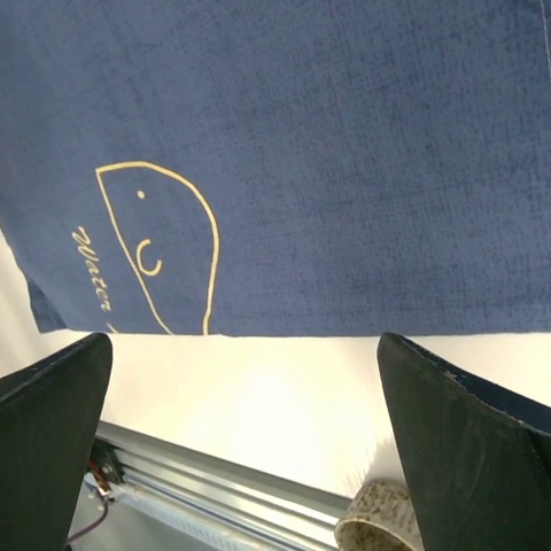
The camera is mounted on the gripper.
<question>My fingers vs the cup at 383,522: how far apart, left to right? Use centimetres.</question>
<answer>8.9 centimetres to the right</answer>
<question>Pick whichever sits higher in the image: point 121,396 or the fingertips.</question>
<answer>the fingertips</answer>
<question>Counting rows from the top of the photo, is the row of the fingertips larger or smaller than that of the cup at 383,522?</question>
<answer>smaller</answer>
